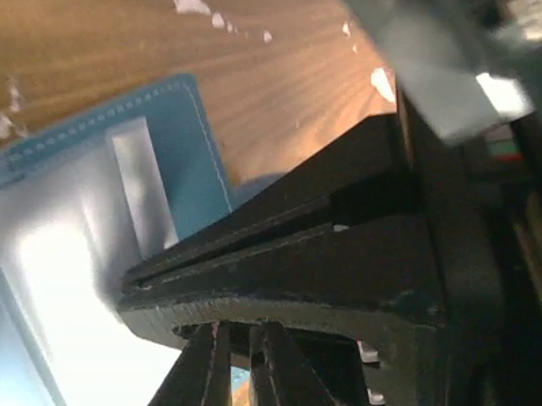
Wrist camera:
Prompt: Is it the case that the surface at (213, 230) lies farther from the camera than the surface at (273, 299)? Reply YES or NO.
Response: YES

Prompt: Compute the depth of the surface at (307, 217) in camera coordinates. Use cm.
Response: Roughly 11.5 cm

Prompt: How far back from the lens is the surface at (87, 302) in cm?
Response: Roughly 13.6 cm

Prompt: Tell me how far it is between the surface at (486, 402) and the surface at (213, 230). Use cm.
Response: Roughly 6.5 cm

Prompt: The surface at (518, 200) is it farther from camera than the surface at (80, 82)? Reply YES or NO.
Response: NO

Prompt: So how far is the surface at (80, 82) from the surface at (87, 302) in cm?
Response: Roughly 5.6 cm

